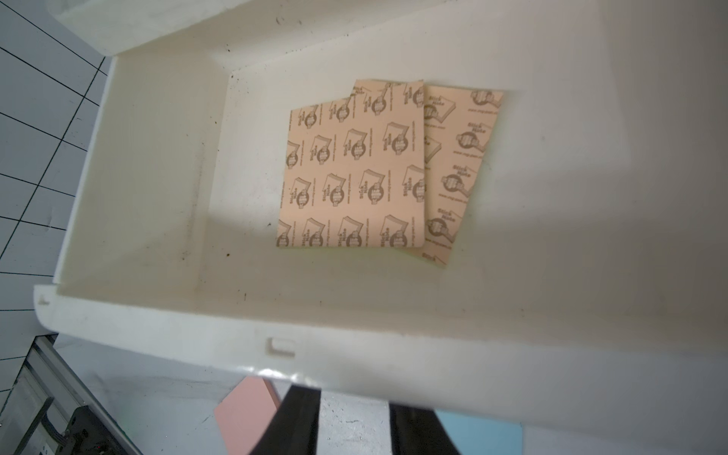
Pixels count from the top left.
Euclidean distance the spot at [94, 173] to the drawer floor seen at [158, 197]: 2.8 cm
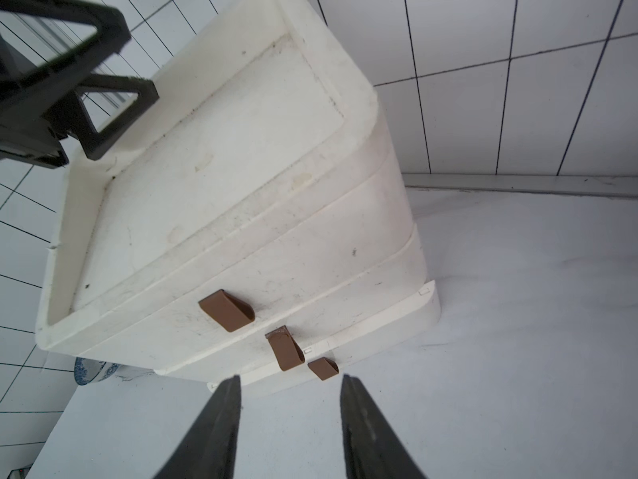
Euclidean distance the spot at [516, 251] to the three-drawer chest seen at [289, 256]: 27.4 cm
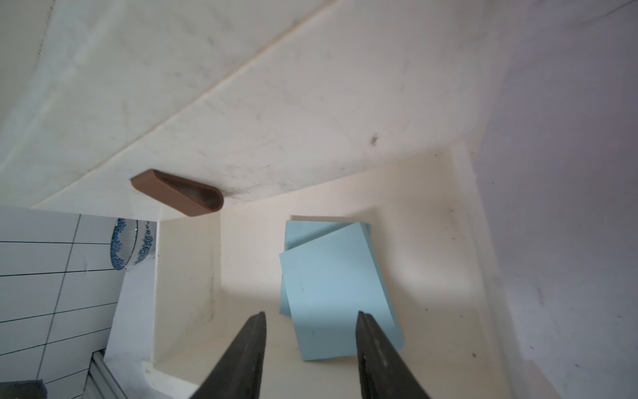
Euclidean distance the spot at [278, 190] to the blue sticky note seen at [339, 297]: 8.4 cm
